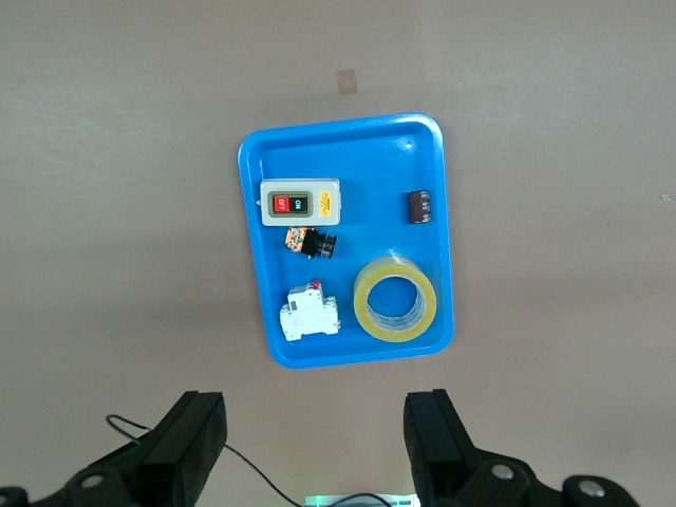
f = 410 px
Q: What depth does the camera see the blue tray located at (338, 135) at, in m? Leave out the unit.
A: 0.531
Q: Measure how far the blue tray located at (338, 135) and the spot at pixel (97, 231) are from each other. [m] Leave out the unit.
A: 0.362
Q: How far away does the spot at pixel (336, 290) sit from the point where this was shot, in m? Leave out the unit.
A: 0.595
